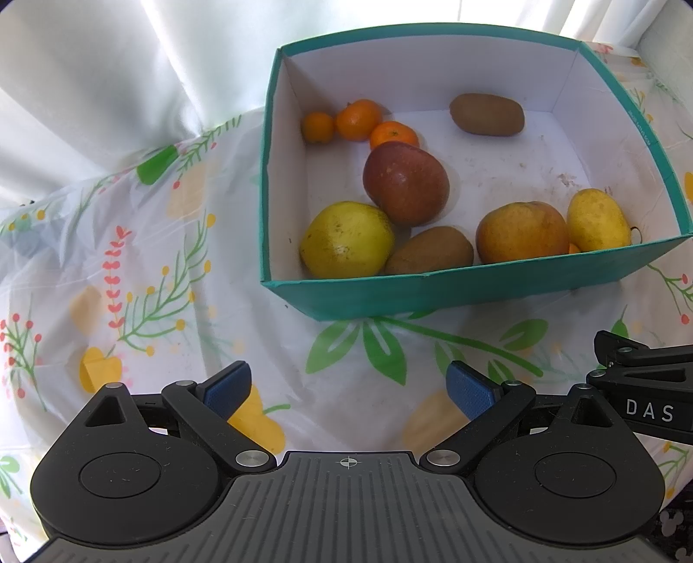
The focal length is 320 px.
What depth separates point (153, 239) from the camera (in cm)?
30.3

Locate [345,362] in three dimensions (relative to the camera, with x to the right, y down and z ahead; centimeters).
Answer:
(-0.1, 5.8, 24.1)

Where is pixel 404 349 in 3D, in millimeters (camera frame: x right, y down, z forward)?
(43, 47, 237)

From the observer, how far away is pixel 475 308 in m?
0.24

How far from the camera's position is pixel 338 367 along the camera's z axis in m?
0.24

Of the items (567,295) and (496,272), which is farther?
(567,295)

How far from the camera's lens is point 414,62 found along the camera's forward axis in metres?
0.23

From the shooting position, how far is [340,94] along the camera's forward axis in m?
0.27

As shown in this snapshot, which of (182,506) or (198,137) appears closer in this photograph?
(182,506)

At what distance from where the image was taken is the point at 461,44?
0.21 m

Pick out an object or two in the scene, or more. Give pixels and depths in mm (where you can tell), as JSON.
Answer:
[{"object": "yellow pear", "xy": [598, 221], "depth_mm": 187}, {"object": "yellow apple", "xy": [347, 241], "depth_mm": 208}, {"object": "red apple", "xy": [405, 182], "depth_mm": 209}, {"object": "kiwi", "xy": [487, 115], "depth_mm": 247}, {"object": "teal box", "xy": [433, 290]}, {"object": "floral plastic cloth", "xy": [151, 282], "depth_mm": 289}]

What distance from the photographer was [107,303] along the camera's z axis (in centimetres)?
29.2

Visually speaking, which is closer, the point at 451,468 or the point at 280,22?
the point at 451,468

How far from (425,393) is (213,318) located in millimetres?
187

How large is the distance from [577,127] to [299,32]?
299 mm

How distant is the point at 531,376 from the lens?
0.22 meters

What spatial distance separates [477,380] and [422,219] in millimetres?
144

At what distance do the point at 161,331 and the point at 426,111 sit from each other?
0.34 metres
